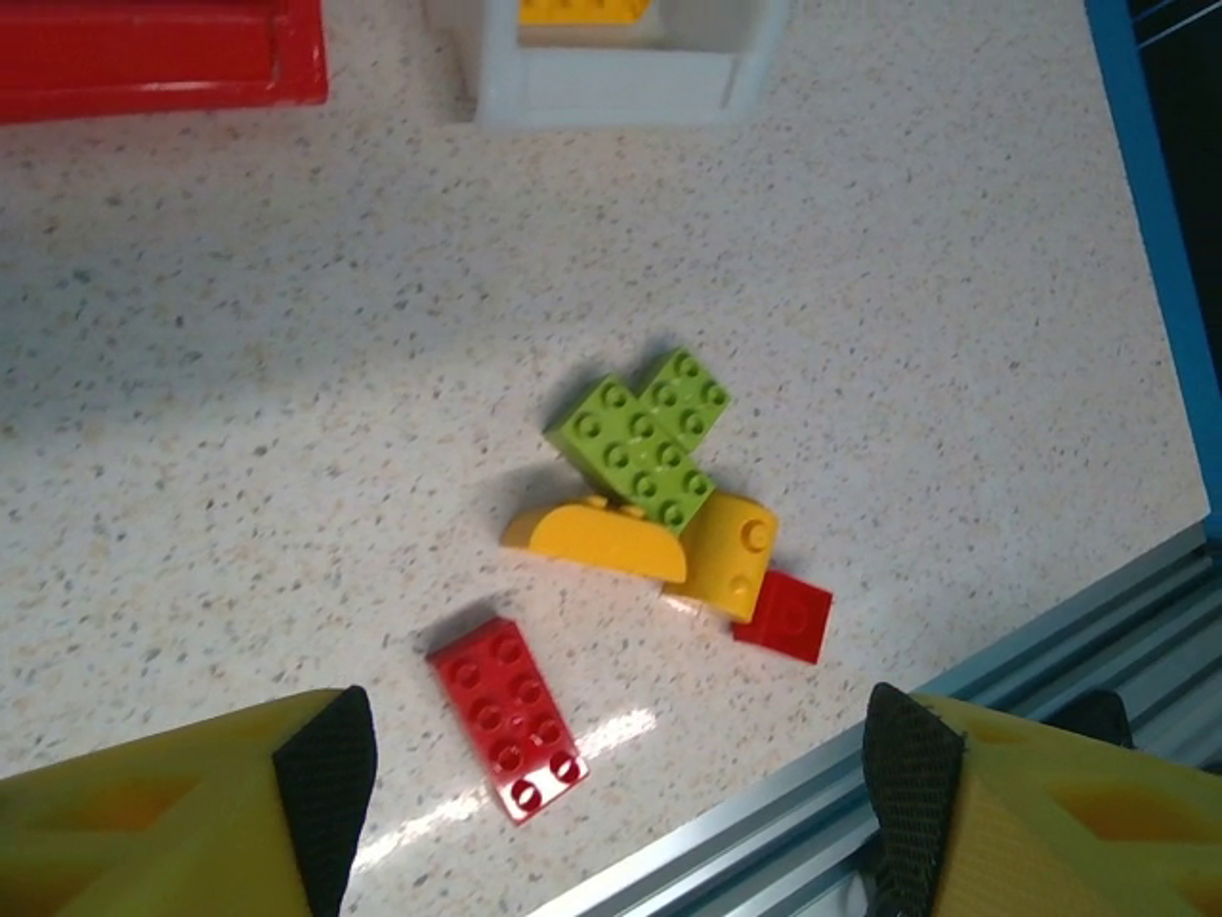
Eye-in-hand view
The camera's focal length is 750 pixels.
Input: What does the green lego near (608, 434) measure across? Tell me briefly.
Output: Something like 0.033 meters.
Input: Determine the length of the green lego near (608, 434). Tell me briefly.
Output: close to 0.063 meters
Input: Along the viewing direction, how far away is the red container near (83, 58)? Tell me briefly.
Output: Depth: 0.202 meters.
